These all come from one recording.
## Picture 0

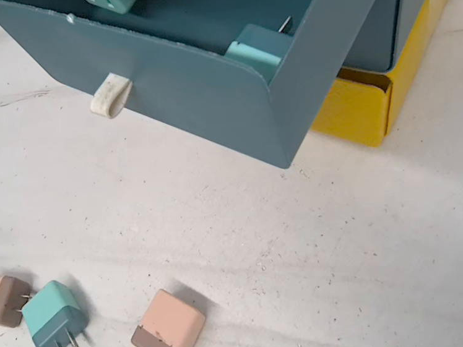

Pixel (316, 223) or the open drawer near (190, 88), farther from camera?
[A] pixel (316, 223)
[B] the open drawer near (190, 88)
A

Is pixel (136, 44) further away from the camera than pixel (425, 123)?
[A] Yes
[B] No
B

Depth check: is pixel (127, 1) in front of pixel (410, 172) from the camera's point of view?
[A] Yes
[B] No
A

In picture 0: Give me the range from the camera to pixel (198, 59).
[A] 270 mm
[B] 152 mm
B

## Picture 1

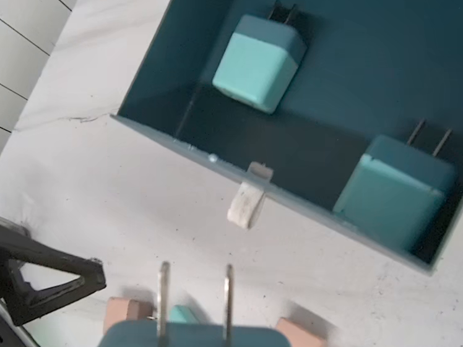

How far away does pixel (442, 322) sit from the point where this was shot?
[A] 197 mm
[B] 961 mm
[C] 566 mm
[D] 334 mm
D

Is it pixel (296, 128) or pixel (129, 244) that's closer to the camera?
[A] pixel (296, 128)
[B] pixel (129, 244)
A

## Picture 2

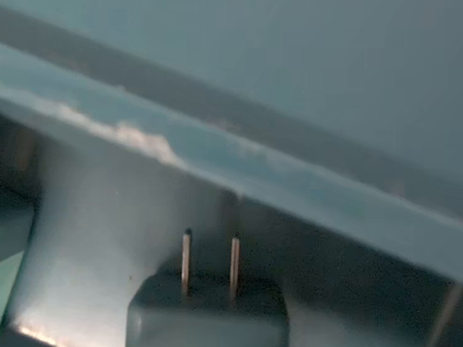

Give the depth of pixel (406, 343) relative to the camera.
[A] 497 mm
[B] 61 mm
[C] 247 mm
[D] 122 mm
D

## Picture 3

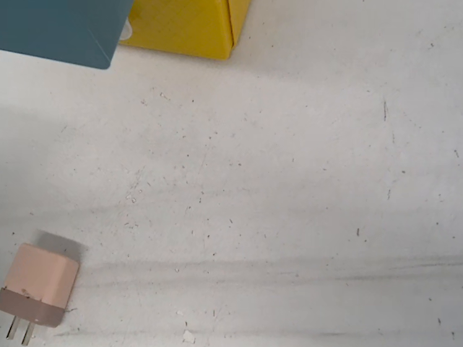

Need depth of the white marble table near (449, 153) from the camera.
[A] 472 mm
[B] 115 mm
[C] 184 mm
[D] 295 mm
D

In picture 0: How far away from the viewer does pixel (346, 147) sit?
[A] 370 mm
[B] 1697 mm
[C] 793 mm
A

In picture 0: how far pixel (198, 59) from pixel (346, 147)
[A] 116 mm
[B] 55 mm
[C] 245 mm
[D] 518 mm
C

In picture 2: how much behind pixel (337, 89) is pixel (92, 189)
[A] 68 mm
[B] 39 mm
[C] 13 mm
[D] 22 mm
A

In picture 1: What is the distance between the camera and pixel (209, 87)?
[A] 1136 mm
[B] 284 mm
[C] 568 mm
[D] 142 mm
B

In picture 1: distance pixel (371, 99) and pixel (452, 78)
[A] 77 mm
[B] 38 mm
B

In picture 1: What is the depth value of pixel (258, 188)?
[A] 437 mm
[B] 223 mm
B

